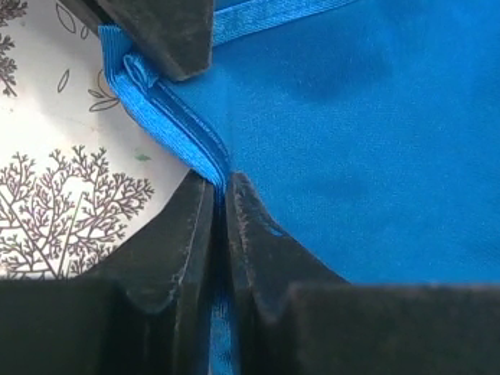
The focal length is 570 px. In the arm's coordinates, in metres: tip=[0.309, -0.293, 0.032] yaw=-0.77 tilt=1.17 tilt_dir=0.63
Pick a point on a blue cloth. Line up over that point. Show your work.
Blue cloth: pixel (443, 98)
Where the gripper would land: (204, 188)
Gap right in the image: about 0.088 m
Gap up in the image: about 0.036 m
Image right, in the arm's axes = (cos(yaw), sin(yaw)) = (cos(-0.77), sin(-0.77)) = (0.718, -0.696)
Image up, in the arm's axes = (-sin(yaw), cos(yaw)) = (0.696, 0.718)
Move = gap right * image right + gap up * image up = 0.088 * (0.718, -0.696) + 0.036 * (0.696, 0.718) = (0.088, -0.035) m
Goal = tip + move = (0.309, -0.293) + (0.088, -0.035) = (0.397, -0.328) m
Length of the move = sqrt(0.088^2 + (-0.035)^2) = 0.095 m
Lined up to begin with (within 0.02 m)? 0.095 >= 0.02, so no
